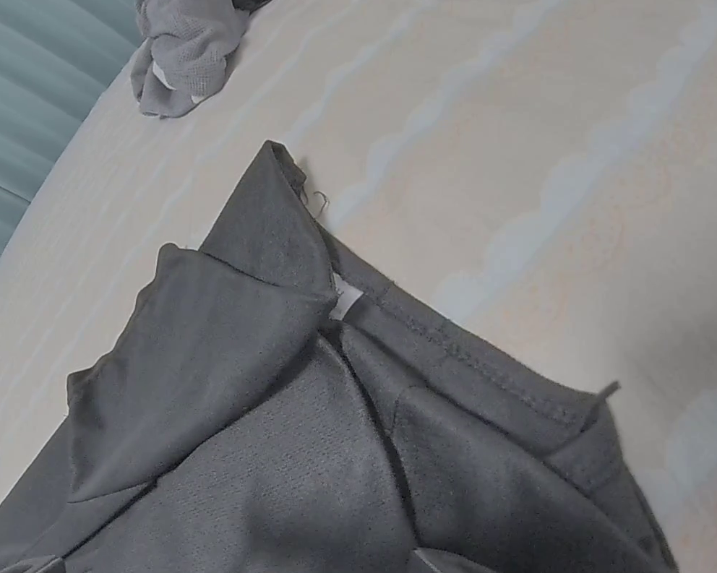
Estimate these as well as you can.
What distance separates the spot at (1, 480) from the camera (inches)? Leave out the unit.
10.2
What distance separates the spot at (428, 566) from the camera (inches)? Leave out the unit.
3.0
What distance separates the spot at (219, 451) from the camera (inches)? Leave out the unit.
5.2
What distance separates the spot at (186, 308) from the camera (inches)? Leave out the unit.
7.4
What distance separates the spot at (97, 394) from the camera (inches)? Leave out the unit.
7.6
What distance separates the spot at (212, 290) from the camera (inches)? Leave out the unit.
7.1
